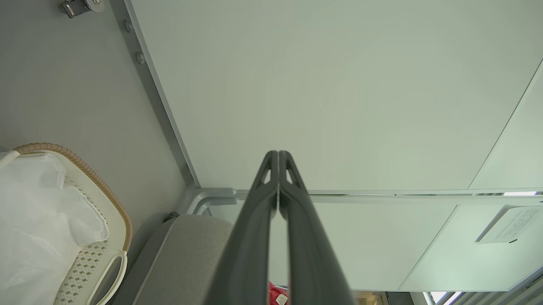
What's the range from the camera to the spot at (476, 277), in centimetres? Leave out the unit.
108.8
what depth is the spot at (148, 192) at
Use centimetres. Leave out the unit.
69.2
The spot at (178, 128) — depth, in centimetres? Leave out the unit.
74.5
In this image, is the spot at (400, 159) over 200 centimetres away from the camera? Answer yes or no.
No.
